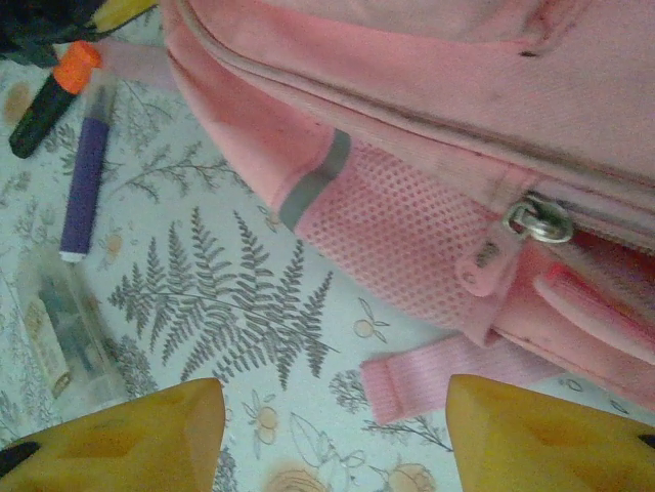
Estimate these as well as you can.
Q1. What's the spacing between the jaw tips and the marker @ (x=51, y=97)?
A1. about 32.8 cm

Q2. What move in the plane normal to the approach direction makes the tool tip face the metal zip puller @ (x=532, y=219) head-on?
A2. right: 5.2 cm, then up: 3.4 cm

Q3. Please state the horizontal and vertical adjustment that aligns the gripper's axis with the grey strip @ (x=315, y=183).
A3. left: 0.6 cm, then up: 2.9 cm

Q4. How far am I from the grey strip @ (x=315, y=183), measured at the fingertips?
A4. about 8.2 cm

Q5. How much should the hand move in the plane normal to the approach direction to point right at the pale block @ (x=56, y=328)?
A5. left: 17.0 cm, then down: 7.9 cm

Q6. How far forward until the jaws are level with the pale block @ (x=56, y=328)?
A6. about 13.3 cm

